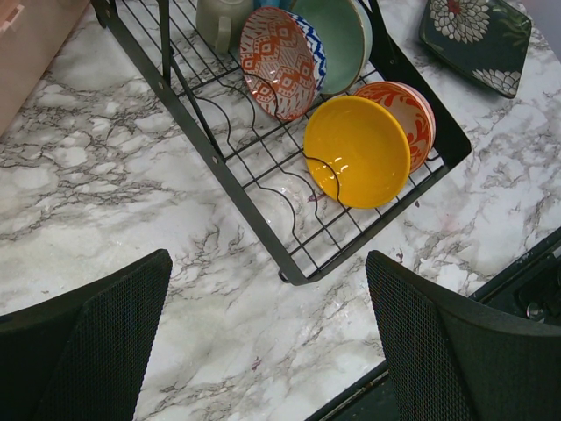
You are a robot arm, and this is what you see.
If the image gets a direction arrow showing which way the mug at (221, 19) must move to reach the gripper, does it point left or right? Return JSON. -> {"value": "right"}
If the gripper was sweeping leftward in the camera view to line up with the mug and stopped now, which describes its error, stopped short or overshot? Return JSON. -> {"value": "stopped short"}
